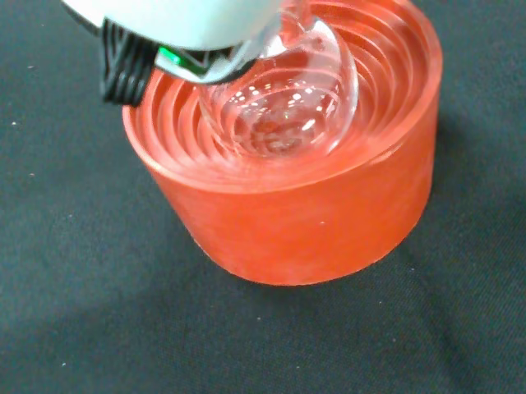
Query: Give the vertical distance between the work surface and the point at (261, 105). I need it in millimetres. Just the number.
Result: 46
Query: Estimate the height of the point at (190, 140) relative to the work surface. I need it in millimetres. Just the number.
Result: 37
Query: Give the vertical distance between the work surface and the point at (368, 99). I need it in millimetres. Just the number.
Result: 35
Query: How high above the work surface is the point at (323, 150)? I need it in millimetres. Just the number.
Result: 33
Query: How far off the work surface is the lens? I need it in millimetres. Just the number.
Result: 143
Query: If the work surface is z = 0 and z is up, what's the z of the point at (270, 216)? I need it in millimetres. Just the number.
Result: 40
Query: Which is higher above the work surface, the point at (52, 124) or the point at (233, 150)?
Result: point at (233, 150)
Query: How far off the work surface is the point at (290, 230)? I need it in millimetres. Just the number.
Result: 32
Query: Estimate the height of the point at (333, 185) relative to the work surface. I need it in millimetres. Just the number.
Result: 46
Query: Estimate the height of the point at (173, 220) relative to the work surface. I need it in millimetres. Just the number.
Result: 0
